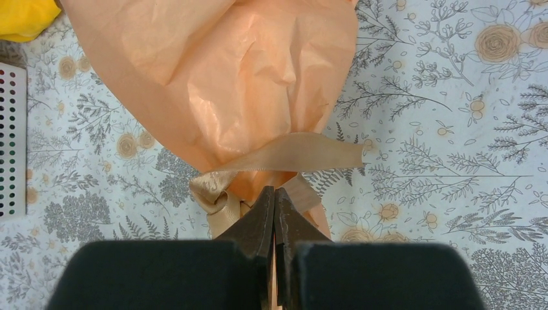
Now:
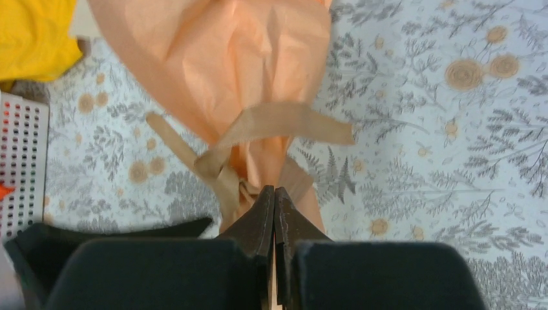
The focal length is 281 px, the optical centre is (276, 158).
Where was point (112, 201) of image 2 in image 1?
[100, 177]
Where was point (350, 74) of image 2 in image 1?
[365, 41]
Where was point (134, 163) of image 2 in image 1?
[123, 136]
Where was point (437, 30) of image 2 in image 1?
out of view
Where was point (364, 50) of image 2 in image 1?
[383, 13]
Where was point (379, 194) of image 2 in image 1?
[391, 177]
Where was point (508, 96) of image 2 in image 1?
[547, 70]
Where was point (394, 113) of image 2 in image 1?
[413, 88]
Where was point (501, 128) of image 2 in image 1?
[535, 107]
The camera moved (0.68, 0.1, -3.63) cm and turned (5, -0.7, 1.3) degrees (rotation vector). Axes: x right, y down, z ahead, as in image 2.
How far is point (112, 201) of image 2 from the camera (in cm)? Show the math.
Match in image 1: (100, 177)
Lens distortion: small
Without the rotation = (100, 177) rotated by (-5, 0.7, -1.3) degrees = (104, 206)
Shift in x = 104 - 112 = -8 px, too small to triangulate
Estimated depth ≈ 48.6 cm
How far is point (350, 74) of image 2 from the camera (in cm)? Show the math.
Match in image 1: (365, 41)
Lens distortion: small
Without the rotation = (365, 41) rotated by (-5, 0.7, -1.3) degrees = (364, 67)
Shift in x = 364 - 350 = 14 px
Pixels from centre = 364 - 276 = 88 px
Depth = (focal length × move right - pixels from centre × move ahead) / shift = (281 × 0.68 - 88 × (-3.63)) / 14 = (191.08 - (-319.44)) / 14 = 510.52 / 14 = 36.5 cm
